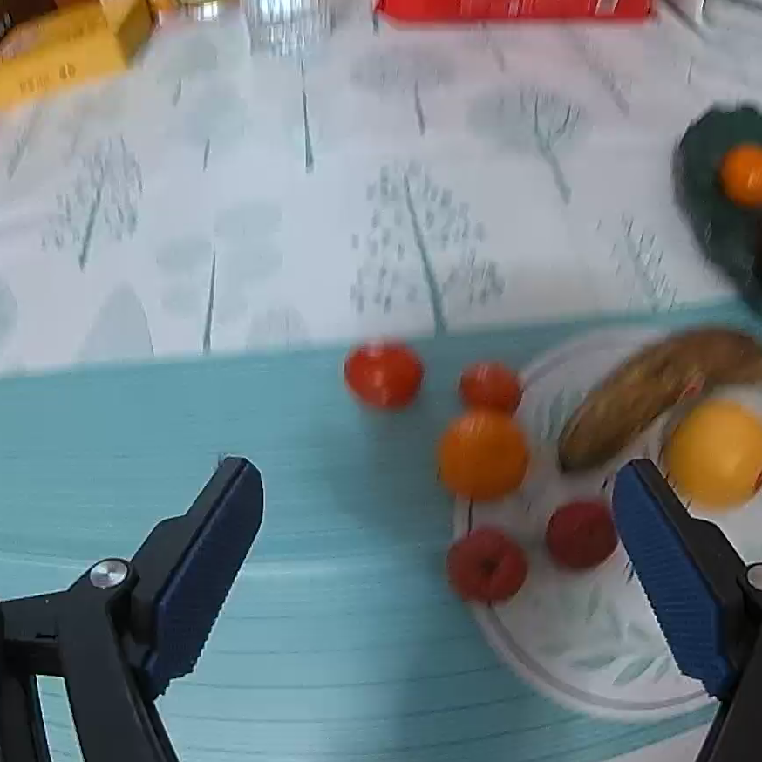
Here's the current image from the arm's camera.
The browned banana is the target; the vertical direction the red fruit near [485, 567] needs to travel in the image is up.
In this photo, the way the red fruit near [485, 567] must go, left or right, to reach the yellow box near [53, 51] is left.
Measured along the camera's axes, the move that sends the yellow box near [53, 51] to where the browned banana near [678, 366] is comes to 48.6 centimetres to the right, 28.5 centimetres down and 13.2 centimetres back.
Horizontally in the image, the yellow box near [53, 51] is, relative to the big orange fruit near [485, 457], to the left.
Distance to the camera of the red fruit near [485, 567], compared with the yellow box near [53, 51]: closer.
